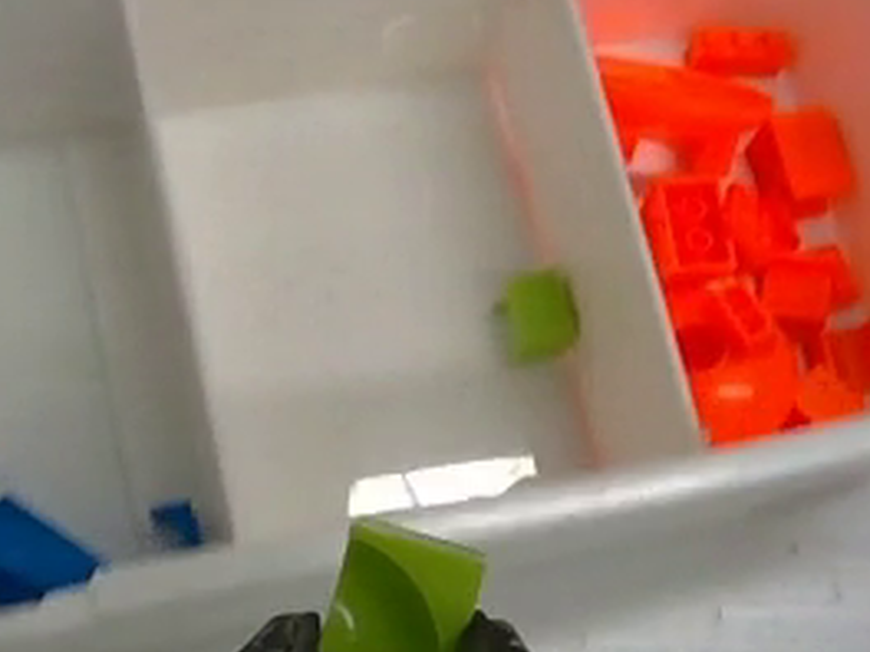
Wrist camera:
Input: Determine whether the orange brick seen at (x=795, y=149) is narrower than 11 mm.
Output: No.
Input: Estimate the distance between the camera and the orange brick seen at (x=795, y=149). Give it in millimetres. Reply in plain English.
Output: By my estimate, the orange brick seen at (x=795, y=149) is 312 mm from the camera.
